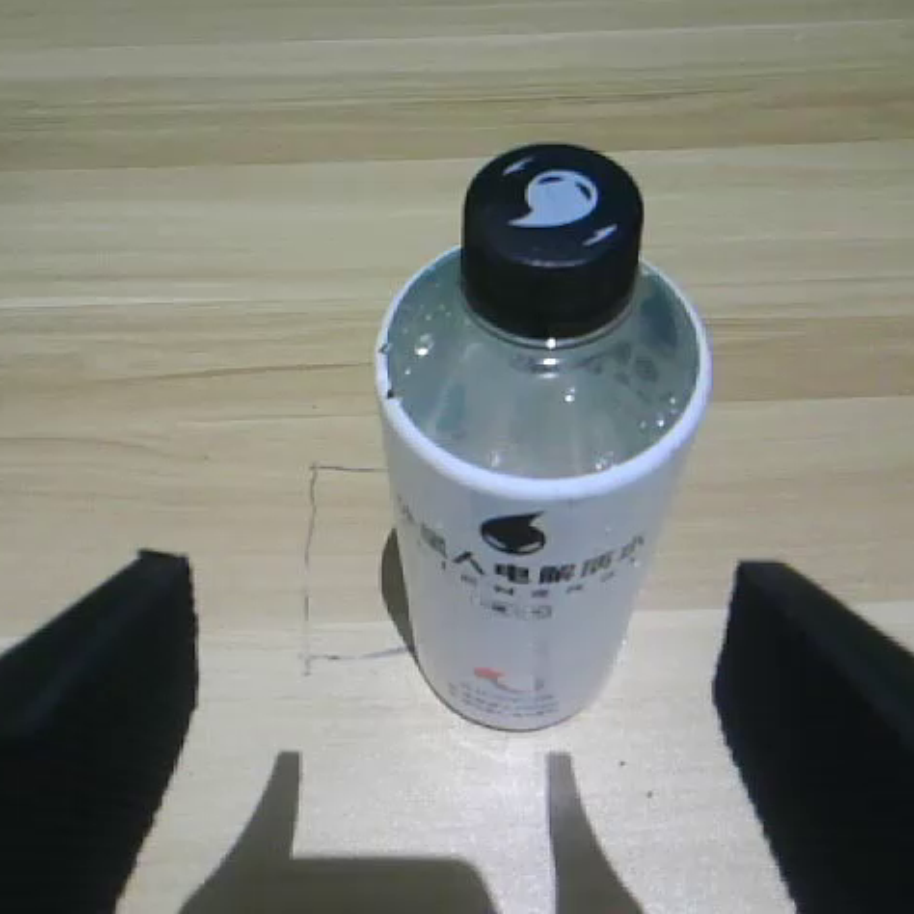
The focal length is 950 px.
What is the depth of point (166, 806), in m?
0.28
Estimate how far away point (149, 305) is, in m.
0.39
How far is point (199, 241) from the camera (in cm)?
40.8
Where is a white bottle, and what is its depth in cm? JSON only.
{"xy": [540, 473], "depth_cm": 16.6}
